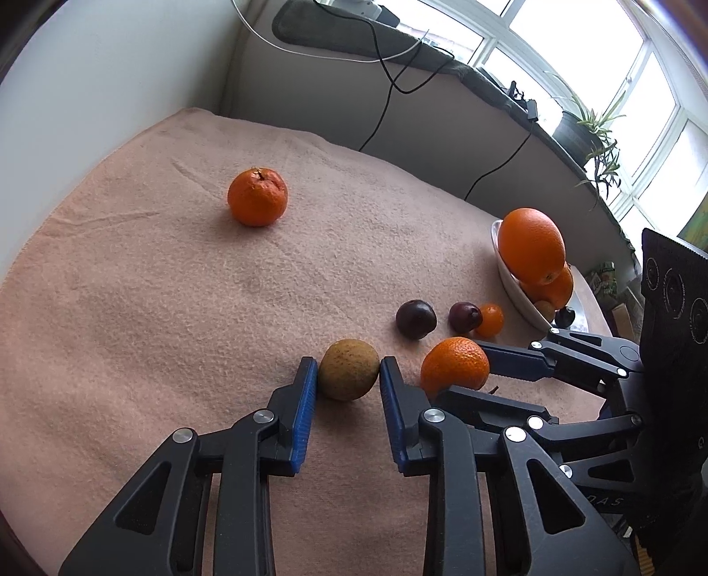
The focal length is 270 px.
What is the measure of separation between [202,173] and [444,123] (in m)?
0.41

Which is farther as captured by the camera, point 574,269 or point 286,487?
point 574,269

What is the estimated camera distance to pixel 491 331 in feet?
0.61

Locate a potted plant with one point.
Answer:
(589,129)

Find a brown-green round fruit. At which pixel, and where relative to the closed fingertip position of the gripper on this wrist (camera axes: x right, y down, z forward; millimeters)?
(348, 375), offset (0, 0, -18)

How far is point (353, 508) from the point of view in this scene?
0.09 m

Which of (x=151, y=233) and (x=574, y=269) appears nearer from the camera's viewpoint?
(x=151, y=233)

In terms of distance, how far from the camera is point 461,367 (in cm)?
12.0

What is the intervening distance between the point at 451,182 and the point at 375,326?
0.44 m

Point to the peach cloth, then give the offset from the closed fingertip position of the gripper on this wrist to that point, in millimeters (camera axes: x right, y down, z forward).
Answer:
[176, 310], offset (-85, -27, -15)

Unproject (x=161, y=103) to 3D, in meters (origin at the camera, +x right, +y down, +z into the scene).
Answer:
(-0.204, -0.208, 0.188)

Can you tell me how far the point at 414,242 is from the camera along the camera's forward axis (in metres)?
0.23

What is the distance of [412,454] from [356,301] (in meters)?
0.11

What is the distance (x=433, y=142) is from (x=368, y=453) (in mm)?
484

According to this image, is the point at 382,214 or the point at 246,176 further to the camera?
the point at 382,214

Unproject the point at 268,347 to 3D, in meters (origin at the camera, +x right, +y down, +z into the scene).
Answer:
(-0.039, 0.026, 0.125)

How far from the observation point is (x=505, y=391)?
0.545ft

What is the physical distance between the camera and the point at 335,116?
0.39 meters

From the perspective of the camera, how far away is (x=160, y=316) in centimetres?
10.9

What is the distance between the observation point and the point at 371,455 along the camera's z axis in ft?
0.36
